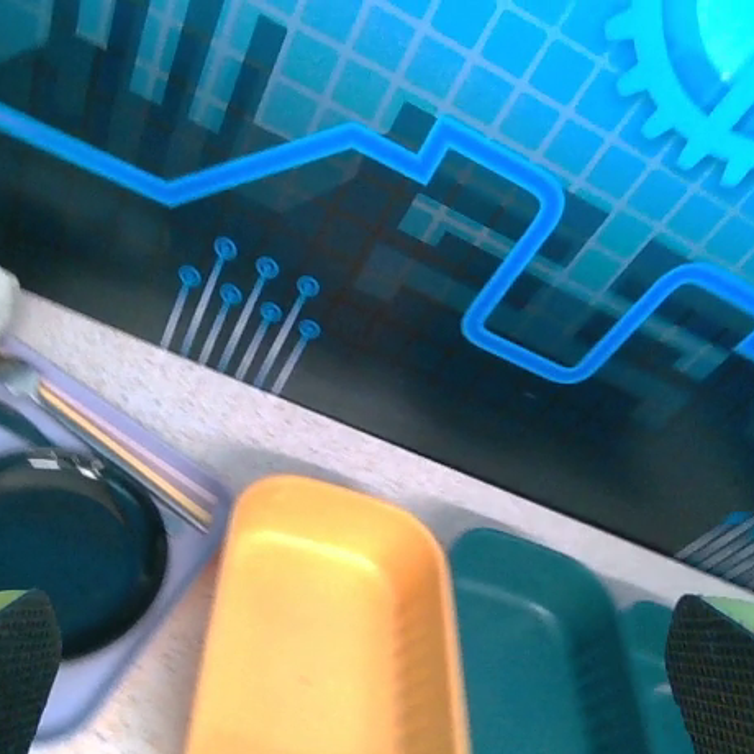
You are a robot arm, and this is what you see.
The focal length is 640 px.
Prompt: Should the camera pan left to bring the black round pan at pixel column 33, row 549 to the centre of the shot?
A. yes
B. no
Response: A

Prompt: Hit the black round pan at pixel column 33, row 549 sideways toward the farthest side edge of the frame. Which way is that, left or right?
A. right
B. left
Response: A

